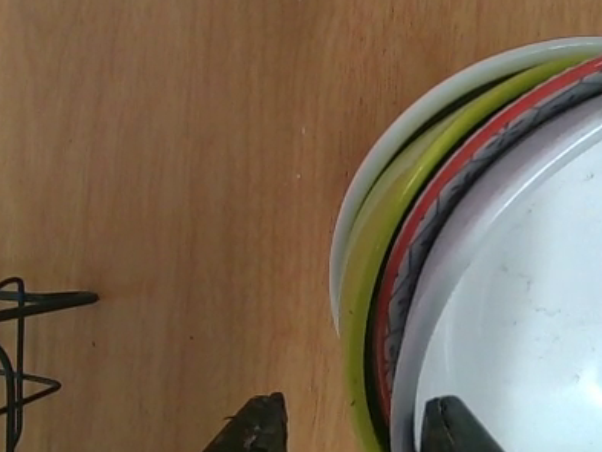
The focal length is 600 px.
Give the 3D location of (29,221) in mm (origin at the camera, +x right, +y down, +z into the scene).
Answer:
(-138, -2, 317)

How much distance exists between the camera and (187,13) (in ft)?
0.92

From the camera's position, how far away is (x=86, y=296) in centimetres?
30.2

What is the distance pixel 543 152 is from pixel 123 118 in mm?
241

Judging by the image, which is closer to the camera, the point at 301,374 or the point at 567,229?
the point at 567,229

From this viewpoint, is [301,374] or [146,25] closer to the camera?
[301,374]

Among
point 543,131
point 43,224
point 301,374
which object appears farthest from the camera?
point 43,224

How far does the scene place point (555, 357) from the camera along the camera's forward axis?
132 millimetres

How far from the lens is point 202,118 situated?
278 millimetres

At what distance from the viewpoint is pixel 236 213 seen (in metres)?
0.27

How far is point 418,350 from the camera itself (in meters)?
0.09

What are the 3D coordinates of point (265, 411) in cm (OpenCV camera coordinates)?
(-0.5, 2.6, 8.4)

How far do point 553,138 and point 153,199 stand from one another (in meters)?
0.23

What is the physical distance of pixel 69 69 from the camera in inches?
11.99

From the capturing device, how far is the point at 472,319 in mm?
124

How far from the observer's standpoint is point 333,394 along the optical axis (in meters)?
0.26

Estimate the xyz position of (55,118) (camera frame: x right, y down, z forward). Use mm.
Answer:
(-122, -54, 309)

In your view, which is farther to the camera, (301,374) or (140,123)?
(140,123)

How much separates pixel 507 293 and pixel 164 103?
20.6cm

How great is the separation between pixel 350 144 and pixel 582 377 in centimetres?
14.6

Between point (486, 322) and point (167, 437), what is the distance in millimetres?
211

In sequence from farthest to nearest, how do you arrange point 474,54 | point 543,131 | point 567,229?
point 474,54 > point 567,229 > point 543,131
